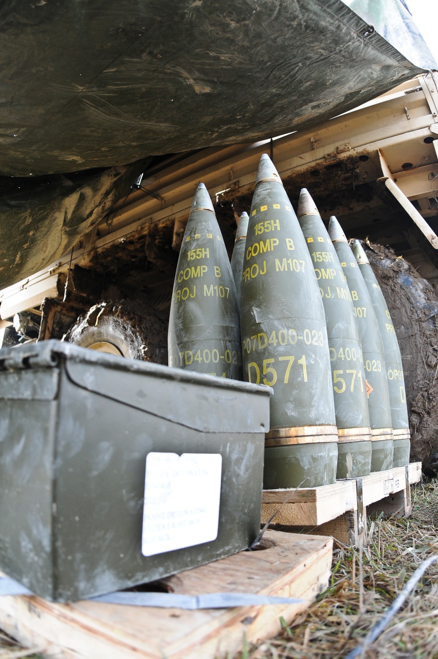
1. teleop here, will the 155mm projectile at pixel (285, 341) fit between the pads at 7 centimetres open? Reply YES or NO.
NO.
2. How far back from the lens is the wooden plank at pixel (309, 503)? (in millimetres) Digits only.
920
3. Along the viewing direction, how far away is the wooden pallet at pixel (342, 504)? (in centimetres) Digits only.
100.1
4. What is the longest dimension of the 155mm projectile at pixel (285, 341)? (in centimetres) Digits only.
63.7
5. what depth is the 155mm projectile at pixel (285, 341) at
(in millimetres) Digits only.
1056
